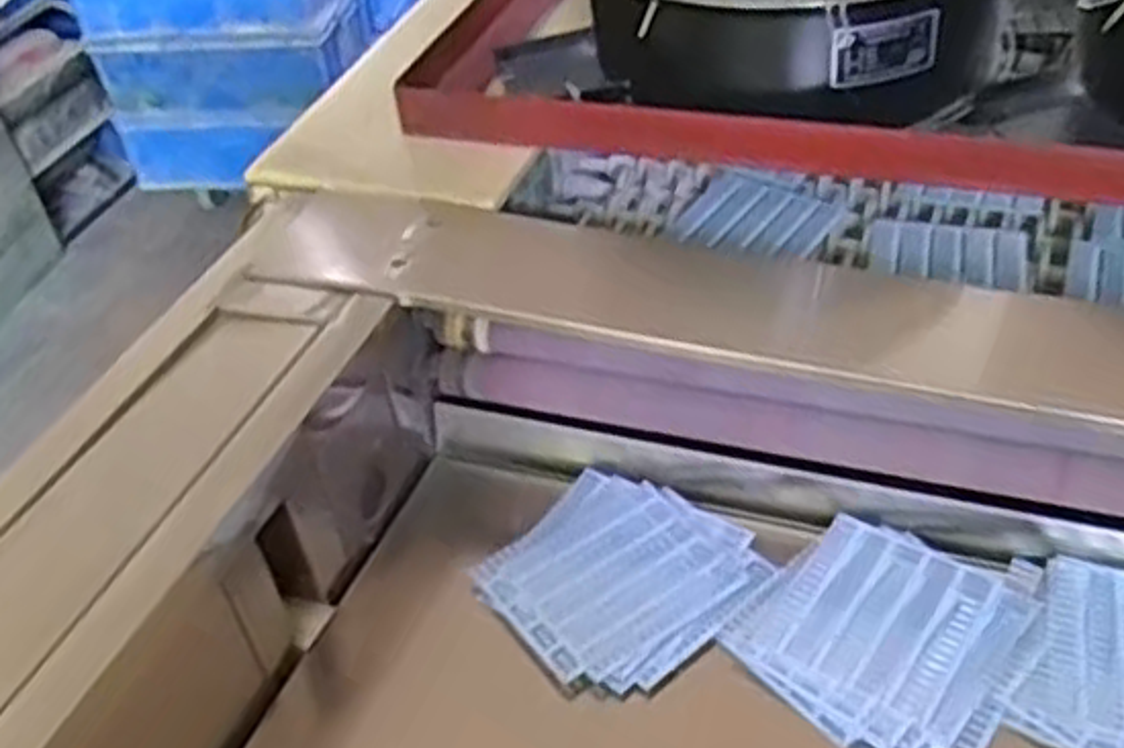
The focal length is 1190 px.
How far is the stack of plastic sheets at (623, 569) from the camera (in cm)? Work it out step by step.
Edge pixels: (552, 679), (731, 521)
Actual span ≈ 14.1 cm
Span in pixels = √((731 - 552)² + (679 - 521)²) = 239 px
Depth = focal length × actual span / span in pixels = 1190 × 14.1 / 239 = 70.2 cm
